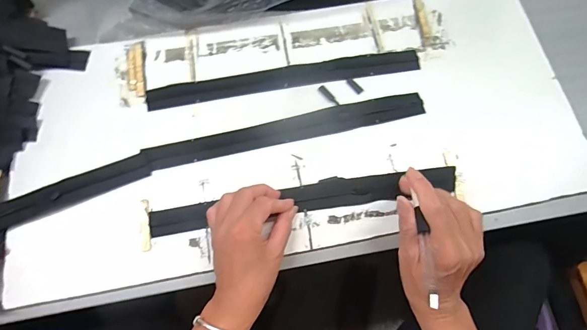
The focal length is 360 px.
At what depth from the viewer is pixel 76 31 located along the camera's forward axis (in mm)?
482

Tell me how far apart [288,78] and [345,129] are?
0.10 metres

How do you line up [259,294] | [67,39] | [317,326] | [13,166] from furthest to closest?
[317,326] → [67,39] → [13,166] → [259,294]

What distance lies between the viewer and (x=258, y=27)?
0.48 metres

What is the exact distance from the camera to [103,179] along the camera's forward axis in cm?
41.6

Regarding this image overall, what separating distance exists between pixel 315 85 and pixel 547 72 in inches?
12.07

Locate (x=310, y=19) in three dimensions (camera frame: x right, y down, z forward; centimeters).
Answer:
(2.3, -20.0, 48.9)

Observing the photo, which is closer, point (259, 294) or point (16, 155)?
point (259, 294)

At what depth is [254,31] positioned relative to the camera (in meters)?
0.48

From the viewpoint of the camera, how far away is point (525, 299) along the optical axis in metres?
0.48

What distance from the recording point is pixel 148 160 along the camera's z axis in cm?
42.9

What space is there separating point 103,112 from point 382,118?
0.35 metres

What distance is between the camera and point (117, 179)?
417mm

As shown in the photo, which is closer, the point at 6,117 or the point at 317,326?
the point at 6,117

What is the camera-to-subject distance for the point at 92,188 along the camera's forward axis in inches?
16.34

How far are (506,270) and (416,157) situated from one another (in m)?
0.22

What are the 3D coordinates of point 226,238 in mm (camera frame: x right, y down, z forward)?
(-65, 72, 345)

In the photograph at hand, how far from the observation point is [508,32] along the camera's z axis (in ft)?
1.60

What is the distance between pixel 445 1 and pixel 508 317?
1.458ft

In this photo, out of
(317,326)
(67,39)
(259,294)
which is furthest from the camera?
(317,326)

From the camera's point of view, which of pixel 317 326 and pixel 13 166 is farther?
pixel 317 326

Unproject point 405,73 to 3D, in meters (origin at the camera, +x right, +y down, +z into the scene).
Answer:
(0.147, -0.120, 0.466)

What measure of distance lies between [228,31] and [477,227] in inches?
15.16
